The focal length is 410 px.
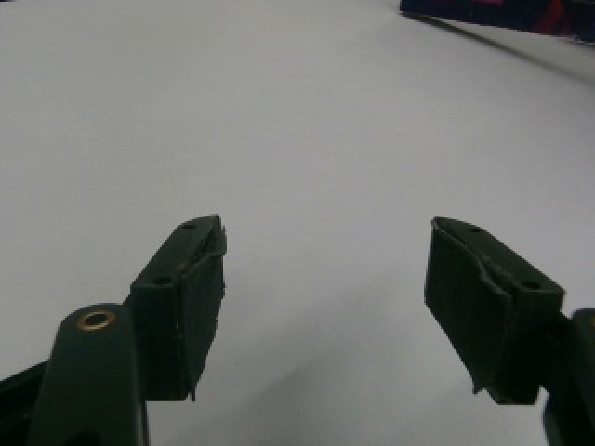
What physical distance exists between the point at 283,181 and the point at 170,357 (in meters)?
0.132

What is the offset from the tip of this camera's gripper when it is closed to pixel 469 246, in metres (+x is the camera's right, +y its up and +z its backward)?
(0.030, 0.003, 0.028)

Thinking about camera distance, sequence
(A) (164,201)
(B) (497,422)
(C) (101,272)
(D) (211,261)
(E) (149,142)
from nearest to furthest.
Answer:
(D) (211,261)
(B) (497,422)
(C) (101,272)
(A) (164,201)
(E) (149,142)

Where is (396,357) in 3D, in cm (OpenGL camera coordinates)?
(3.4, -4.6, -13.8)

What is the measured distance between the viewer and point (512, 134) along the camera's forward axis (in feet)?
0.772

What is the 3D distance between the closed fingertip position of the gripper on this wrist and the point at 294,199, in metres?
0.075

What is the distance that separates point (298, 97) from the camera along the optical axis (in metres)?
0.246

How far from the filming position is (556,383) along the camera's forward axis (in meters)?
0.068

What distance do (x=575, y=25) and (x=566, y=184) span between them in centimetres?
16.4

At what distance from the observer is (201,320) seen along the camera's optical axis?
80mm

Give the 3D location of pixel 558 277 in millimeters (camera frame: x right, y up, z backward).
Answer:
(106, -22, -166)

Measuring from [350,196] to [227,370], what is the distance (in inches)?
3.85

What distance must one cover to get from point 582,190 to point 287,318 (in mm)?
167

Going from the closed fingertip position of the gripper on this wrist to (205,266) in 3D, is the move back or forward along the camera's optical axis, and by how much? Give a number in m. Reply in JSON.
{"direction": "back", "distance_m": 0.031}

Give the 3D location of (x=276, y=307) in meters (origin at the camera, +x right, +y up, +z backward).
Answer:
(-0.008, -0.031, -0.148)

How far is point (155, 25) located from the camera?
300mm

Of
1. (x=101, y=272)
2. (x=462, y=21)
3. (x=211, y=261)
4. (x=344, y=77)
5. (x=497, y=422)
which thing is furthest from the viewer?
(x=462, y=21)

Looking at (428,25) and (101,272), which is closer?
(101,272)

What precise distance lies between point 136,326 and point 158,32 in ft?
0.931

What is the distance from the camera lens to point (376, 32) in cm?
31.8

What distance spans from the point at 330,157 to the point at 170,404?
0.137m

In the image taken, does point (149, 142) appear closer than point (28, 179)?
No

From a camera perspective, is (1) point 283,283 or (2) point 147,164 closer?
(1) point 283,283

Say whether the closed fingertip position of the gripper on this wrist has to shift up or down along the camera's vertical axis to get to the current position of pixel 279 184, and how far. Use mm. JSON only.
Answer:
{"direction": "up", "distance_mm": 26}

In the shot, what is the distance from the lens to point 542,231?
0.603ft

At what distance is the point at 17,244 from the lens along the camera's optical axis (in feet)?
0.517

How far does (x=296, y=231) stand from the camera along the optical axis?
6.83 inches
